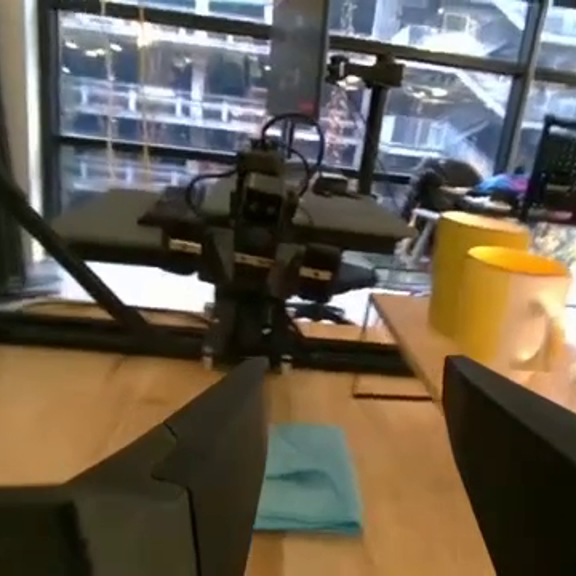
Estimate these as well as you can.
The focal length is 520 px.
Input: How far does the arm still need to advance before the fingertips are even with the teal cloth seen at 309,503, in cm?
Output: Roughly 27.1 cm ahead of the tips.
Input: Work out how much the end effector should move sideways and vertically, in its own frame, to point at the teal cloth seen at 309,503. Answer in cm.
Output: Go 1.6 cm left and 28.8 cm down.
